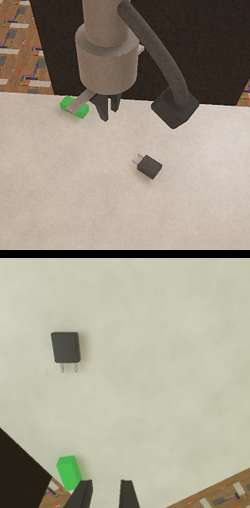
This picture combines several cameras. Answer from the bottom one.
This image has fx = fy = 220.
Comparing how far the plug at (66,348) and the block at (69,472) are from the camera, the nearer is the plug.
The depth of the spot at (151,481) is 39 cm.
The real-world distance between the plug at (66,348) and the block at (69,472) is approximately 20 cm.
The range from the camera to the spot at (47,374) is 33 cm.
